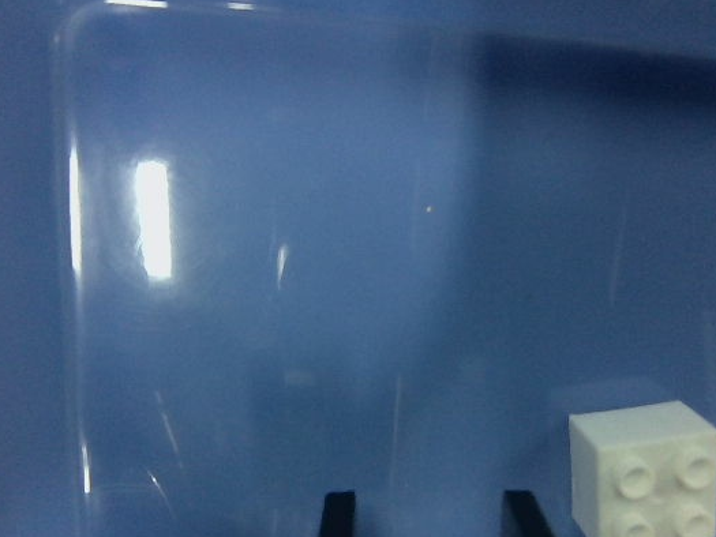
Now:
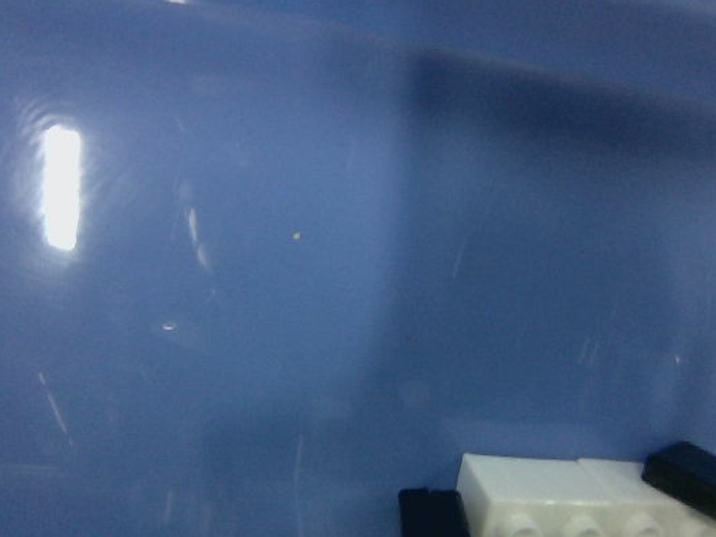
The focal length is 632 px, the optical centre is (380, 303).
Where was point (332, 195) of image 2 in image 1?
[412, 177]
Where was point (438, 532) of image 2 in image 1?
on the gripper
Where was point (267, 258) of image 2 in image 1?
[357, 240]
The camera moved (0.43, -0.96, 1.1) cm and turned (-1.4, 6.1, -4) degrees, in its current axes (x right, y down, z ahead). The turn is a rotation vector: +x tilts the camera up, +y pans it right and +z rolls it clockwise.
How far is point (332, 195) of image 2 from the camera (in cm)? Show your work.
In image 1: (412, 177)
Lens distortion: small
With the camera's turn undone = (412, 177) rotated by (1.4, -6.1, 4) degrees = (354, 161)
Parallax in y = 161 - 195 = -34 px
Pixels from centre = 161 - 303 = -142 px
Depth = (focal length * move down - pixels from centre * move ahead) / parallax = (632 * (-0.96) - (-142) * 1.1) / (-34) = (-606.72 - (-156.2)) / (-34) = -450.52 / (-34) = 13.3 cm
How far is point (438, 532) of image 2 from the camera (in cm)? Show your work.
In image 1: it moves with the camera, so can't triangulate
Depth ≈ 13.4 cm
